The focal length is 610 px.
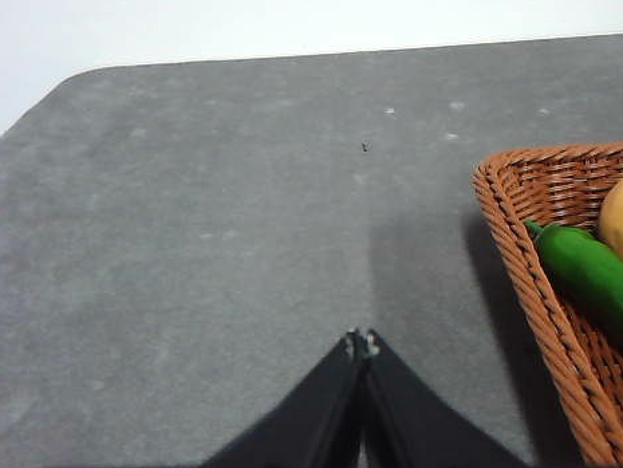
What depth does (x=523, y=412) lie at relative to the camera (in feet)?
0.889

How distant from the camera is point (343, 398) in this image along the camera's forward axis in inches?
3.93

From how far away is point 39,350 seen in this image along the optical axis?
0.341 meters

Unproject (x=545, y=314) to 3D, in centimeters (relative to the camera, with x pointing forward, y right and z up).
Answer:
(23.5, 9.3, -3.2)

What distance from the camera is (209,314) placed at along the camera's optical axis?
0.352 metres

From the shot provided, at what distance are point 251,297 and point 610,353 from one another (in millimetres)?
196

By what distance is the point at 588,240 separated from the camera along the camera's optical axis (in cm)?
30.6

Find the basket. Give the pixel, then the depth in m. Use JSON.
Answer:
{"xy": [554, 306], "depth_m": 0.238}

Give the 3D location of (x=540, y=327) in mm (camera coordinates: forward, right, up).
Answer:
(231, 89, -37)

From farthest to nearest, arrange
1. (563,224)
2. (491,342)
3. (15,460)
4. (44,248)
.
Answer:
(44,248)
(563,224)
(491,342)
(15,460)

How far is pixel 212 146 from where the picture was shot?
0.549 metres

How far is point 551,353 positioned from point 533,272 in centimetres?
4.8

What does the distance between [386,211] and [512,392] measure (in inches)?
7.05

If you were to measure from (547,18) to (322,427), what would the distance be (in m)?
0.776

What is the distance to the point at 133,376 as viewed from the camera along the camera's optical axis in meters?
0.317

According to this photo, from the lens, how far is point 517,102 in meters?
0.582

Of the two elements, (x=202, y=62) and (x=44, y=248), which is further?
(x=202, y=62)

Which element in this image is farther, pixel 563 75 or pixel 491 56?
pixel 491 56
